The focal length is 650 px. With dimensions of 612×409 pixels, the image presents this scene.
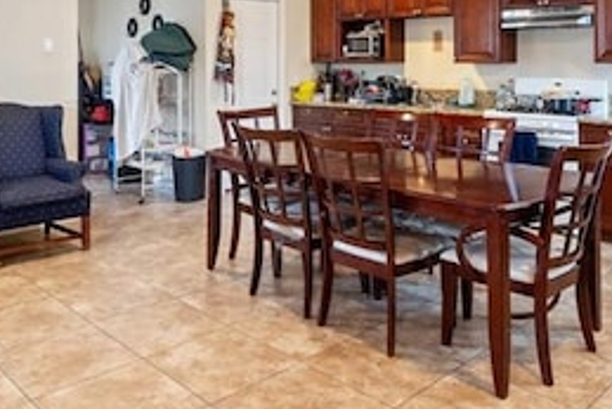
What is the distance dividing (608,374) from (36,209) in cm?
330

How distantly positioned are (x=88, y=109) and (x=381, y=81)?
3.39 meters

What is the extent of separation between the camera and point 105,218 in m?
5.46

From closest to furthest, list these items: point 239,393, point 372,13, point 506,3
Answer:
1. point 239,393
2. point 506,3
3. point 372,13

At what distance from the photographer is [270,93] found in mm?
6931

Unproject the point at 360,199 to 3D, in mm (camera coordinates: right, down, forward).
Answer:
(245, -45, 3112)

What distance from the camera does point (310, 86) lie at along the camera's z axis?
6.98 meters

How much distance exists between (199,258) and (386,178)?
6.42 ft

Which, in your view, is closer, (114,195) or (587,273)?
(587,273)

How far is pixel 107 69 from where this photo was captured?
8011 mm

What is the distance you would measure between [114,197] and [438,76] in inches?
133

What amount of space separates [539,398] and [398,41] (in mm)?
4513

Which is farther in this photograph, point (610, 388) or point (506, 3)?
point (506, 3)

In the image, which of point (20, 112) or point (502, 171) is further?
point (20, 112)

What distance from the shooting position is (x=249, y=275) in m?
4.19

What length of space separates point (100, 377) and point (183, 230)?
2364mm

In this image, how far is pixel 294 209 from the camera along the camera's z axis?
3.92 metres

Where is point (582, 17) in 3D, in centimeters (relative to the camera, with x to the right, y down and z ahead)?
(215, -148, 504)

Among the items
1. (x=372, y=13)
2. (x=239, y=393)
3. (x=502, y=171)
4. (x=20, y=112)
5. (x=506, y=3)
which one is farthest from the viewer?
(x=372, y=13)

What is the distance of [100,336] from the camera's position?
3.24 metres

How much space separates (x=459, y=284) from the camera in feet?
11.8

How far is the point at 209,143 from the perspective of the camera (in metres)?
6.49

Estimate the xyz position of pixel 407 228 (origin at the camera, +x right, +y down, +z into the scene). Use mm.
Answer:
(503, 91, 3404)
